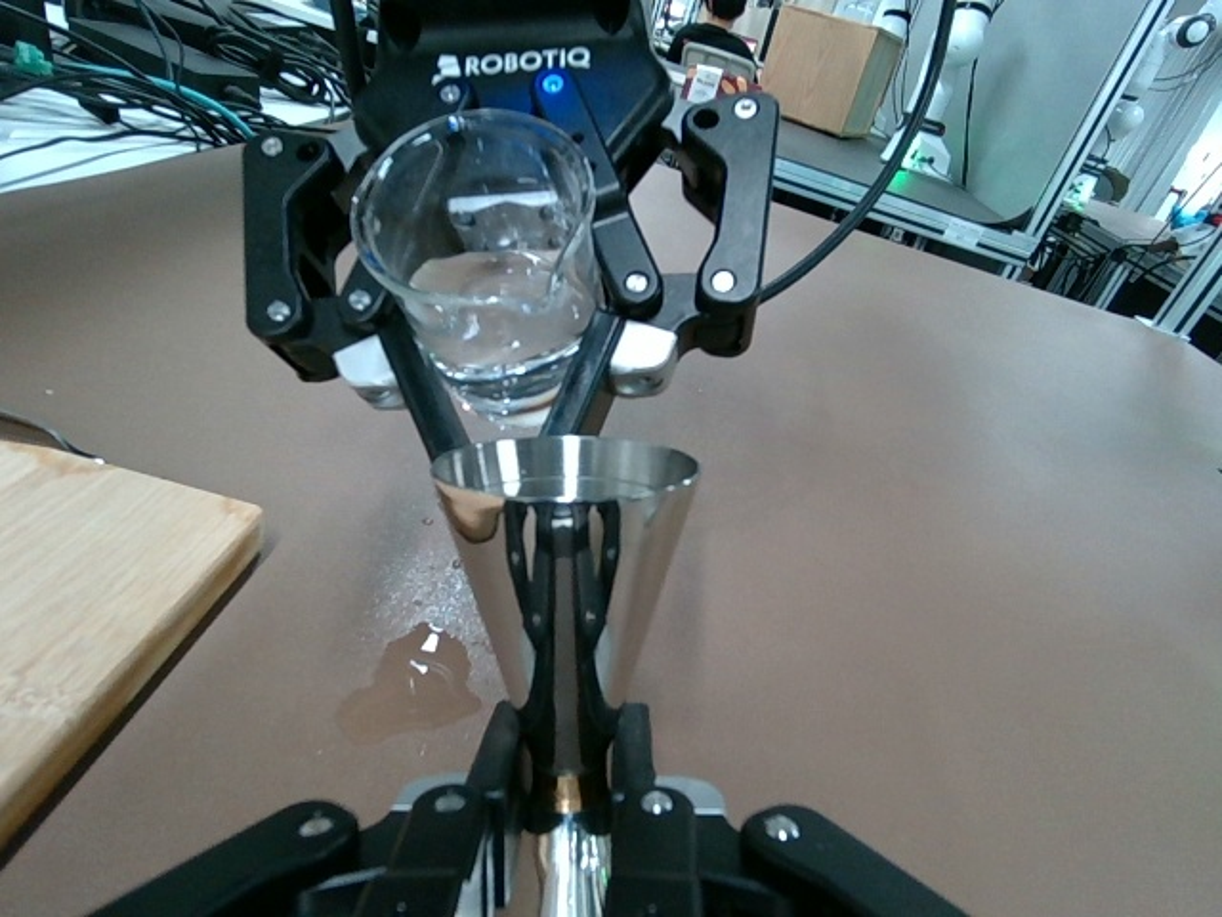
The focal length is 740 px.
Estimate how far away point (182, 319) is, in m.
0.391
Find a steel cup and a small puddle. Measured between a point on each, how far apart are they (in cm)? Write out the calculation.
Steel cup: at (629, 543), depth ≈ 11.5 cm
Small puddle: at (413, 679), depth ≈ 24.1 cm
Gap in the image plane ≈ 9.0 cm
Depth gap = 24.1 - 11.5 = 12.6 cm
Total distance = sqrt(gap in the image plane^2 + depth gap^2) = sqrt(9.0^2 + 12.6^2) = 15.5 cm
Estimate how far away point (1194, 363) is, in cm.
100.7
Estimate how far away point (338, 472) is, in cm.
32.0
